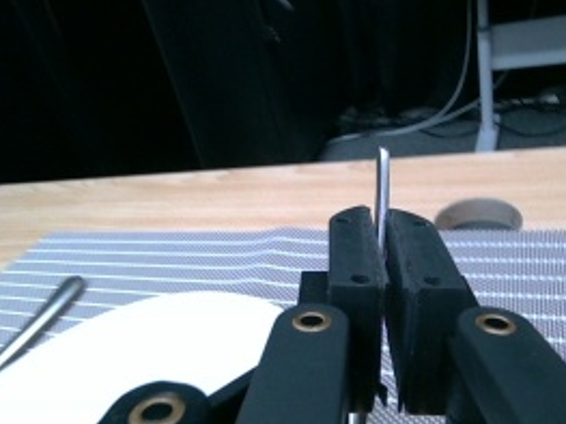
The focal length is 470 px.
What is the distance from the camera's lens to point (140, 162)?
1499 millimetres

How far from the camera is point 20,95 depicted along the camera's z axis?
4.432 ft

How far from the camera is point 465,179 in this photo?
0.302 m

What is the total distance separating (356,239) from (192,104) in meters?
1.319

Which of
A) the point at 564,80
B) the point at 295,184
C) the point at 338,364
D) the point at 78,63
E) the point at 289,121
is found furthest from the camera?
the point at 564,80

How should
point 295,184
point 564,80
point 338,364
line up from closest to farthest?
point 338,364, point 295,184, point 564,80

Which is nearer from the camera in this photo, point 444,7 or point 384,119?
point 444,7

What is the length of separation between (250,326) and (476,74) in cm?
173.2

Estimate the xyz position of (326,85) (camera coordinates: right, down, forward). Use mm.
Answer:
(172, -493, 1815)

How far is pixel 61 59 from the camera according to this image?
1.319m

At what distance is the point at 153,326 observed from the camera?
25.0 centimetres

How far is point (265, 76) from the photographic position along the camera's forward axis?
1.400 m

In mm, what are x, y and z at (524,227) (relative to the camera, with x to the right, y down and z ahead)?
(134, 8, 246)

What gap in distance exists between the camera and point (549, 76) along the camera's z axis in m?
1.668

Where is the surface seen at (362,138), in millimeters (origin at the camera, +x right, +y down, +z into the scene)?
(321, -291, 1845)

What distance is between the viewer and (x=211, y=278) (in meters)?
0.294

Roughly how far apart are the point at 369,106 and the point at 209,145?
840mm

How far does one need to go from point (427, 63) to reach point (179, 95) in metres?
0.983

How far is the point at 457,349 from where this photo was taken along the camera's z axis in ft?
0.221

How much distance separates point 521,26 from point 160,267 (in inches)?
58.92

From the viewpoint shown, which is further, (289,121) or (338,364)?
(289,121)

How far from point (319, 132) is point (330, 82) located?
0.752 feet
